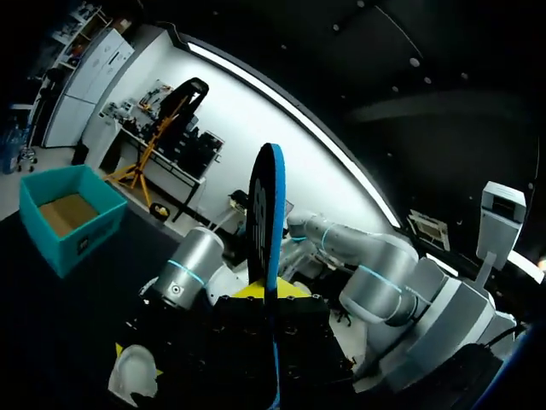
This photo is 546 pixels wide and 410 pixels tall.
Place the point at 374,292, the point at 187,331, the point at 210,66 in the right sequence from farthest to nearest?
1. the point at 210,66
2. the point at 187,331
3. the point at 374,292

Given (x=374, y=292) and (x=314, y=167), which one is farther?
(x=314, y=167)

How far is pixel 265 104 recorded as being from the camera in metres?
2.779

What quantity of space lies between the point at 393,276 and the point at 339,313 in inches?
156.31

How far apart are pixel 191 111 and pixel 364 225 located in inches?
163.64

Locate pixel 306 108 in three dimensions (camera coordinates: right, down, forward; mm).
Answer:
(579, -1678, 2611)

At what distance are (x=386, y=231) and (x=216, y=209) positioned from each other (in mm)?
4252

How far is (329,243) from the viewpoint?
0.473 meters

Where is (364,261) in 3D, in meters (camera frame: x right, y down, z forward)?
(0.194, 0.109, 0.331)

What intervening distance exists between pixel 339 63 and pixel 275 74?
1.045m

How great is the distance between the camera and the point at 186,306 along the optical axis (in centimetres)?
30.1

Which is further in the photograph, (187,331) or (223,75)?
(223,75)

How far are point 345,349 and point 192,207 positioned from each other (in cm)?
347.5

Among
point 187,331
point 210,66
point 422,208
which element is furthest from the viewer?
point 422,208

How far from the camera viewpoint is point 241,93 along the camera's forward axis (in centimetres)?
262.2

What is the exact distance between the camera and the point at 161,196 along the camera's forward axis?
9.121 ft

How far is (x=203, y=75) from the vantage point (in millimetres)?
2364

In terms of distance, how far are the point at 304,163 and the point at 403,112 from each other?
6.595 feet

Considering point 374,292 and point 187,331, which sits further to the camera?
point 187,331

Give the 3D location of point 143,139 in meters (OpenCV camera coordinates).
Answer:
(-1.918, -1.048, 2.057)

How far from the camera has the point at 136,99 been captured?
82.18 inches

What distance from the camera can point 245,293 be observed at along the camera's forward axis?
0.095 meters

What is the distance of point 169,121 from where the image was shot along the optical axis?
6.134 ft
